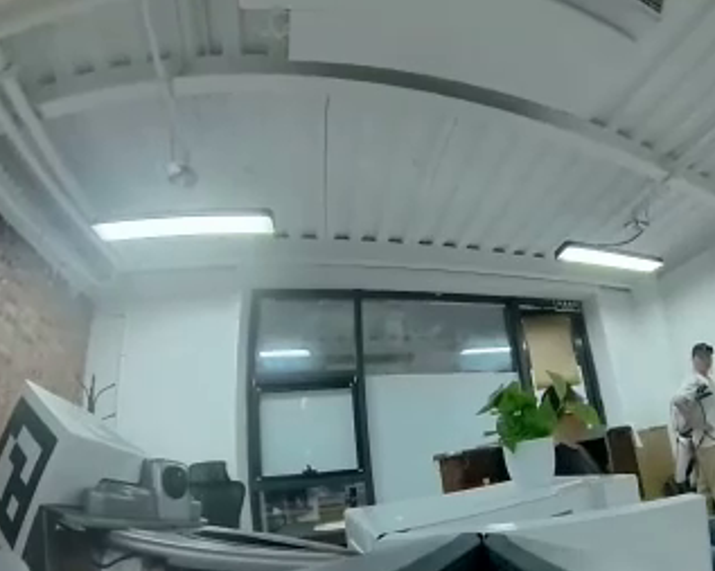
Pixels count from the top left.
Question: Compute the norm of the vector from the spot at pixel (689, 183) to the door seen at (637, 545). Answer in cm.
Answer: 279 cm or so.

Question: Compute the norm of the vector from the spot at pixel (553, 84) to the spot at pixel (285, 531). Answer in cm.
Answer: 334 cm or so.

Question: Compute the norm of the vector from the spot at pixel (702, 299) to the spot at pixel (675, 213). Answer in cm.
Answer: 96 cm or so.

